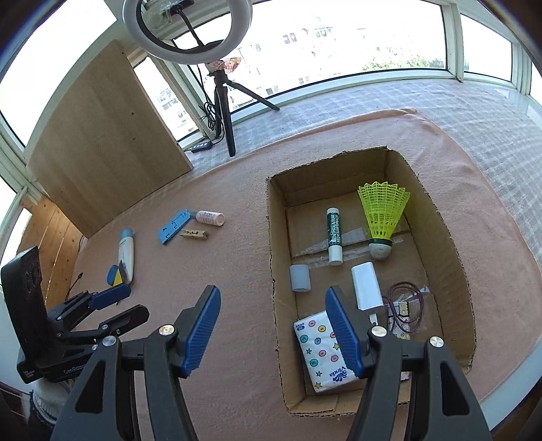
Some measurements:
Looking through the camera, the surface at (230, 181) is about fifteen inches away.
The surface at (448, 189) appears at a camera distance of nine inches.
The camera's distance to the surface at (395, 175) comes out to nine inches.
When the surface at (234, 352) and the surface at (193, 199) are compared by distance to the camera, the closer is the surface at (234, 352).
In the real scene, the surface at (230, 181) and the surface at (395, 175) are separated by eleven inches, point to point.
